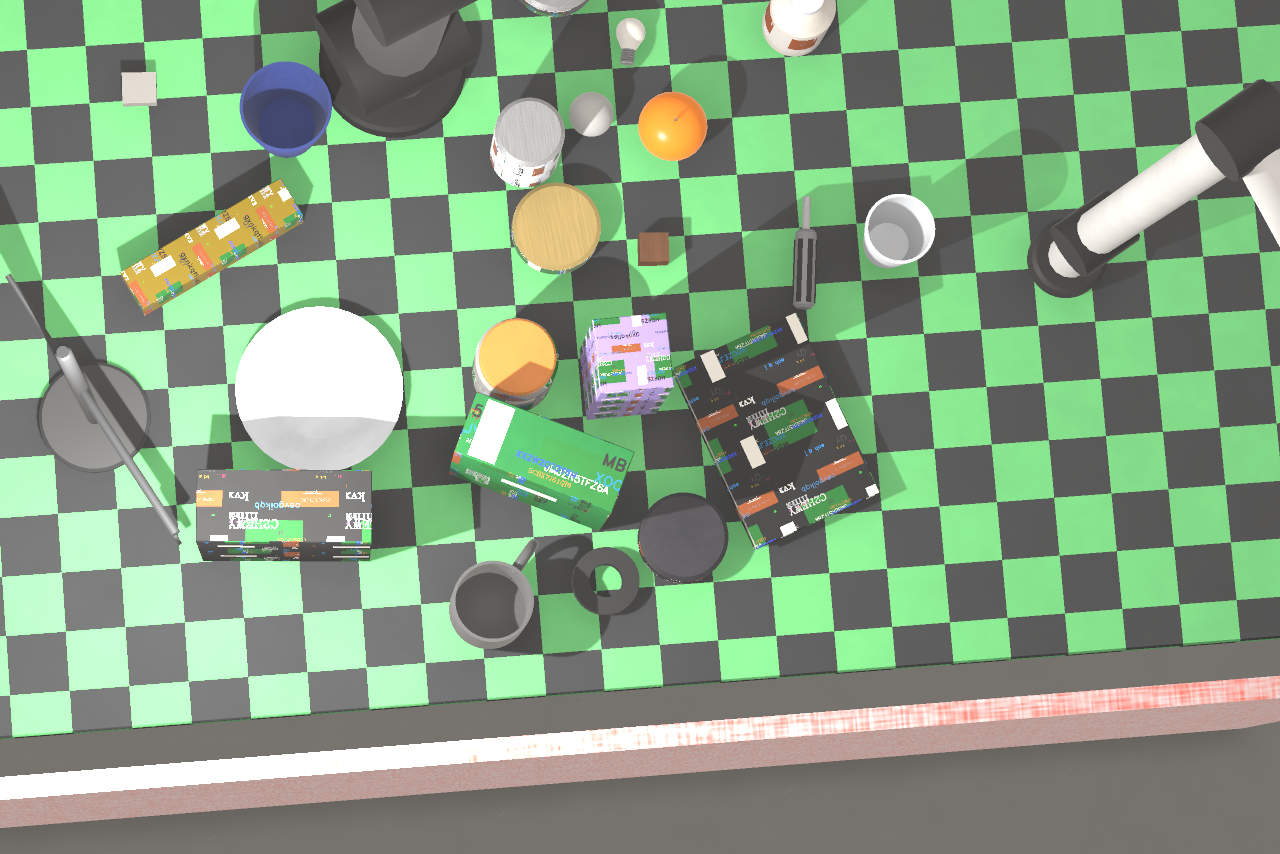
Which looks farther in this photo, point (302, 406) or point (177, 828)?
point (177, 828)

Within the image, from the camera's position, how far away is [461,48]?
3857mm

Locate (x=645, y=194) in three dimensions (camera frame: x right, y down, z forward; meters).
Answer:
(0.005, -0.225, 4.016)

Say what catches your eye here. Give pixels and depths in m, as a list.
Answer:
- can (682, 538): 3.945 m
- ball (591, 114): 3.978 m

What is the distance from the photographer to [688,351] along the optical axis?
4002mm

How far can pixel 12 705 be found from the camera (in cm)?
391.6

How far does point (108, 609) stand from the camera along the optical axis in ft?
12.904

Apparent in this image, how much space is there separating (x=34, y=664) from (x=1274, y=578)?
119.1 centimetres

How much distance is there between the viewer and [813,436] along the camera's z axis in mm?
3976

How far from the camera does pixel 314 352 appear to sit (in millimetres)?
3971

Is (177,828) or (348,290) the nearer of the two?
(348,290)

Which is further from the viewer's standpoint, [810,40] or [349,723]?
[349,723]

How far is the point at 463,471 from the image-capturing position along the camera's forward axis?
3.904 m

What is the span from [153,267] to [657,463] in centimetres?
51.5

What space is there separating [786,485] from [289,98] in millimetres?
606

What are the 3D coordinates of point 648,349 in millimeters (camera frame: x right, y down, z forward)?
(8, -71, 3784)

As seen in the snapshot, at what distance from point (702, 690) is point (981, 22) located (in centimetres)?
97.6

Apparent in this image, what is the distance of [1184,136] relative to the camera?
4062 millimetres
